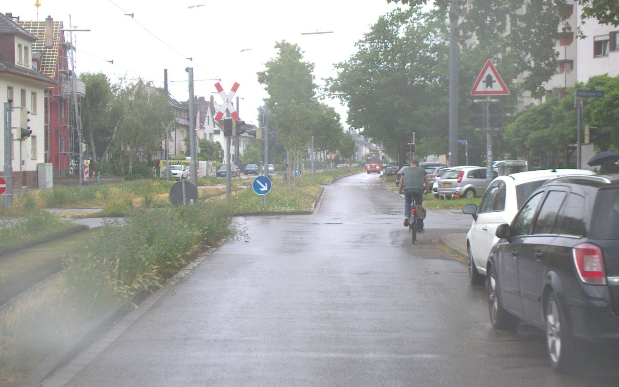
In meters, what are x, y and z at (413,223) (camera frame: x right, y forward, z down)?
(2.11, 25.50, 0.60)

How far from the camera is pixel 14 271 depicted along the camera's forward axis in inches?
666

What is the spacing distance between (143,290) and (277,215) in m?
25.3

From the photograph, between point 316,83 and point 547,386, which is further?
point 316,83

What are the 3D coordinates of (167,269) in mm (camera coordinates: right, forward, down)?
(-1819, 16188, 970)

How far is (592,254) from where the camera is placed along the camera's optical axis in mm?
8880

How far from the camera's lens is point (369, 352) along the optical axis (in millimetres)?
10324

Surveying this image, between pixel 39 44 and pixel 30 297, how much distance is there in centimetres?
6693

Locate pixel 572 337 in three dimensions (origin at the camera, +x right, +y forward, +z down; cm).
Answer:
(192, 920, 104)

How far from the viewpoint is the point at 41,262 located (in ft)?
59.8

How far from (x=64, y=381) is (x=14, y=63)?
6421 centimetres

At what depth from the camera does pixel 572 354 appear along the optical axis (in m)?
9.25

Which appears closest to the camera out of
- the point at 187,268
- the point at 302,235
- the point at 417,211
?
the point at 187,268

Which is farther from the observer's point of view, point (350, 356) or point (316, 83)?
point (316, 83)

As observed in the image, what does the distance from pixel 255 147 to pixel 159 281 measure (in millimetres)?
25149

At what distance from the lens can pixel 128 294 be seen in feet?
42.9

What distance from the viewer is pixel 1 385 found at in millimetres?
8590

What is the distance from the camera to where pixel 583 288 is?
8936mm

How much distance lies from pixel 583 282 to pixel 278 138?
34.9 m

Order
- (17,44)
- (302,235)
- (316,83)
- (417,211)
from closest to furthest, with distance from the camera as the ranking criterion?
(417,211) < (302,235) < (316,83) < (17,44)

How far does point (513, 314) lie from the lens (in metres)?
11.9

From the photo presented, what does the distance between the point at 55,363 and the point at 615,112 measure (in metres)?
40.2

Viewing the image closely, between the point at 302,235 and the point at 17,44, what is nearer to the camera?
the point at 302,235
